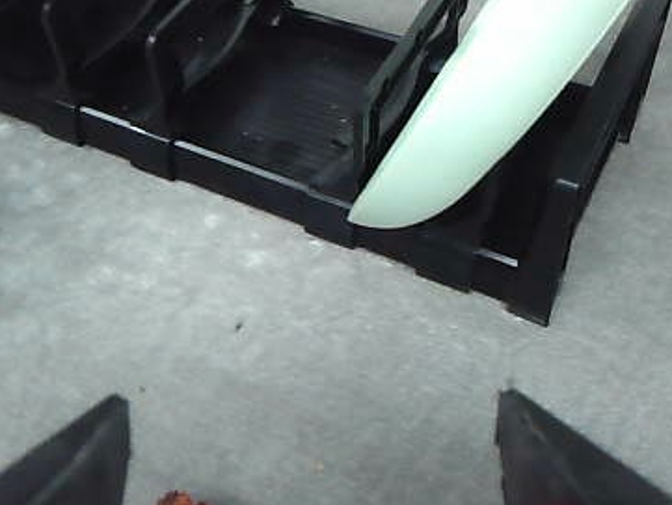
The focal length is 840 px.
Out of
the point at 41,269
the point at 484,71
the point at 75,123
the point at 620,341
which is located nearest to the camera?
the point at 484,71

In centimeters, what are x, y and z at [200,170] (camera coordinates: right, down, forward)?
(-6.0, -3.6, 36.8)

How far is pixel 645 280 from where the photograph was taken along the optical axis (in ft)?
1.10

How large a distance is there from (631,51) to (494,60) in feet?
0.38

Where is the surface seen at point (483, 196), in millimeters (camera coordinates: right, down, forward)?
(53, -20, 302)

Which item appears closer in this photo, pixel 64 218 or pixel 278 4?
pixel 64 218

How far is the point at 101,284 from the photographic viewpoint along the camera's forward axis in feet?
1.14

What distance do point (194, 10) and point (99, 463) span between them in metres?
0.27

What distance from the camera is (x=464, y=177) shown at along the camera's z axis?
0.802ft

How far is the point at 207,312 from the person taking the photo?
33.6 centimetres

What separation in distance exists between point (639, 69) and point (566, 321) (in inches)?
3.79

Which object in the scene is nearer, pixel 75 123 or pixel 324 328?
pixel 324 328

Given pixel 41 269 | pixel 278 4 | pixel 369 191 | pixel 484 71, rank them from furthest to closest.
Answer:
1. pixel 278 4
2. pixel 41 269
3. pixel 369 191
4. pixel 484 71

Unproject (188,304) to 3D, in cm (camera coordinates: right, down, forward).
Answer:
(-5.9, 2.1, 33.9)

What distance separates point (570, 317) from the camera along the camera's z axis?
0.33 m

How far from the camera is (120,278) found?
348 mm

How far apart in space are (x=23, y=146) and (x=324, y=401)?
0.656ft

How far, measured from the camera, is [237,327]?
0.33 meters

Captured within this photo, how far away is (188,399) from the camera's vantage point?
314 mm

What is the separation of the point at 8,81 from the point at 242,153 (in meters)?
0.12

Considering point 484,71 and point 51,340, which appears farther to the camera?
point 51,340

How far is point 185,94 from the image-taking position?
0.38 meters

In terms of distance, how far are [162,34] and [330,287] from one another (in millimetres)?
120
